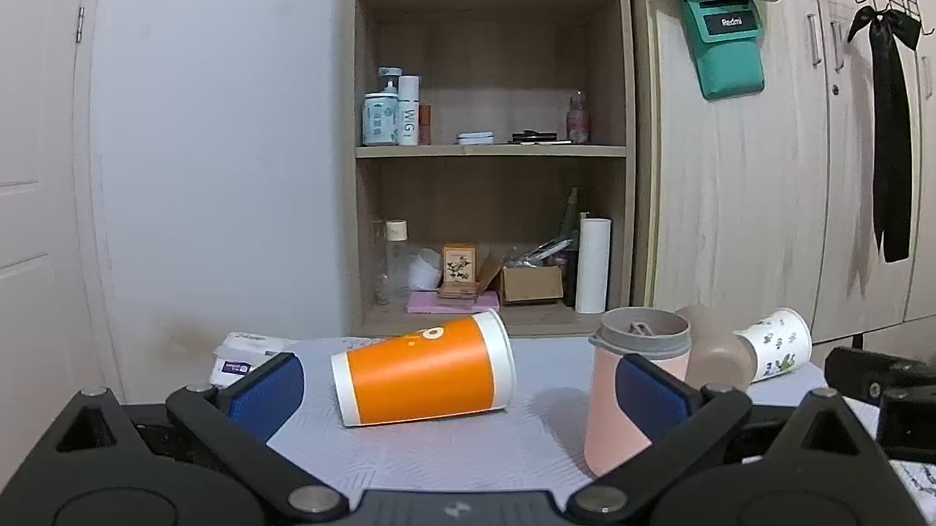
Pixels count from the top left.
Would the pink cup @ (606, 449) have to move rightward in the image to sit directly above or below the orange cup @ (456, 366)?
no
Is it wrong to say the orange cup @ (456, 366) isn't to the left of the pink cup @ (606, 449)?
yes
Trimming the image from the bottom edge upward, which of the orange cup @ (456, 366) or the pink cup @ (606, 449) stays visible longer?
the orange cup
